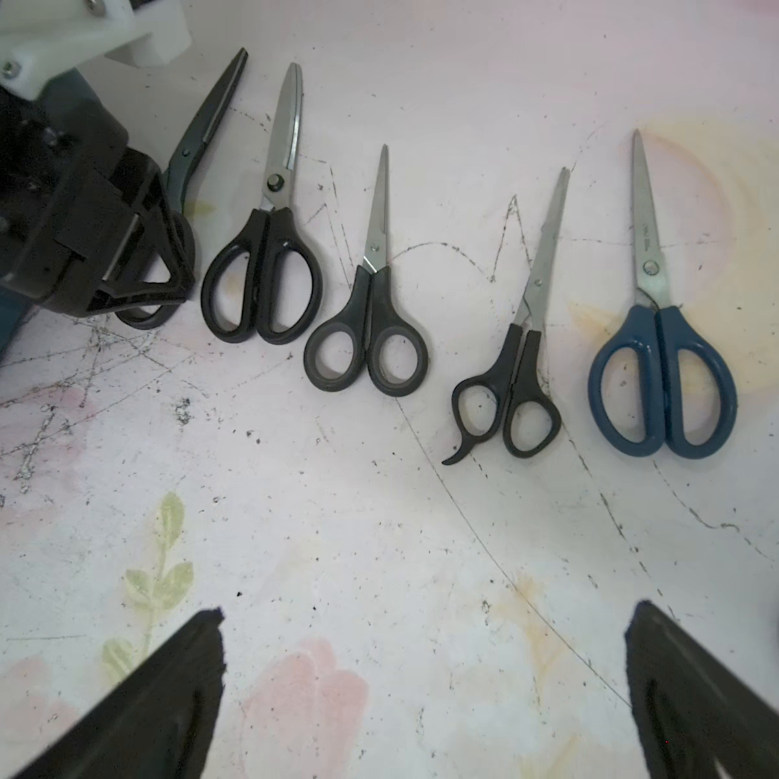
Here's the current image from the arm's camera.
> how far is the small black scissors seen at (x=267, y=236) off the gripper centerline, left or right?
Left: 3.4 inches.
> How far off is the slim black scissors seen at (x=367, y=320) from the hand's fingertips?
6.5 inches.
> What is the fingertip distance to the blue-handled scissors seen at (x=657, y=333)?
7.3 inches.
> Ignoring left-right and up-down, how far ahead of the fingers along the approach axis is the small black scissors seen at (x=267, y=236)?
7.5 inches.
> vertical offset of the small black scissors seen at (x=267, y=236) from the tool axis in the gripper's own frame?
Up: 1.9 inches.
